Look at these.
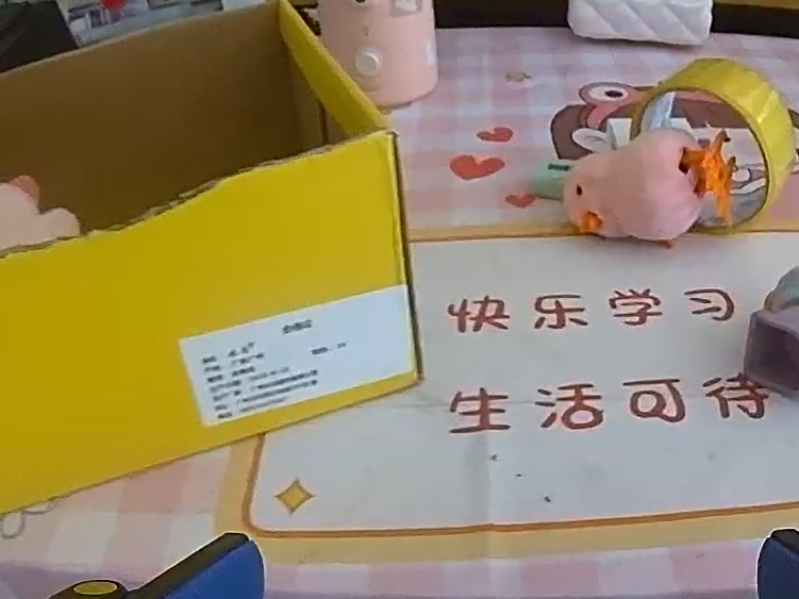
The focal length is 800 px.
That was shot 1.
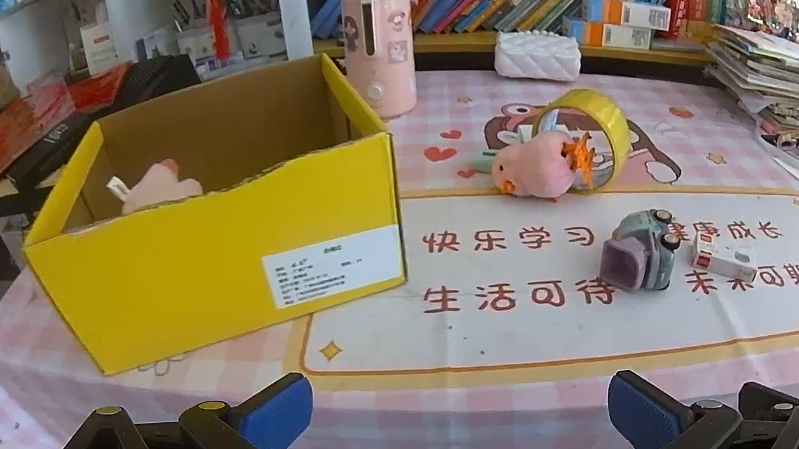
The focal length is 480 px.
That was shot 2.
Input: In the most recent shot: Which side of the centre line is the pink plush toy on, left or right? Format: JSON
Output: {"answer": "right"}
